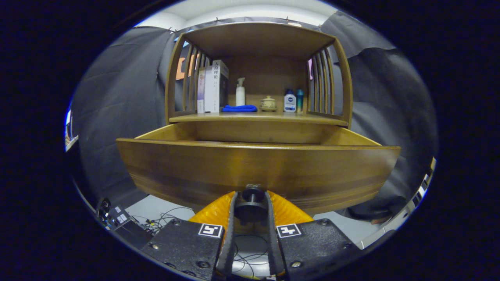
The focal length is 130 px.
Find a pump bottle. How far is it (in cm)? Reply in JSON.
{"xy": [240, 92], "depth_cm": 54.8}
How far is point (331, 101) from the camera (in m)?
0.36
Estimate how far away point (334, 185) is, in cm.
14.1
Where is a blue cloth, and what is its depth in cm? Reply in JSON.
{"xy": [240, 109], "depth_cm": 47.7}
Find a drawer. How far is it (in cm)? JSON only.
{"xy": [258, 168], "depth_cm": 13.3}
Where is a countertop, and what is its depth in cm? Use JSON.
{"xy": [258, 117], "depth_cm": 29.8}
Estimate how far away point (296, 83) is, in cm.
55.8
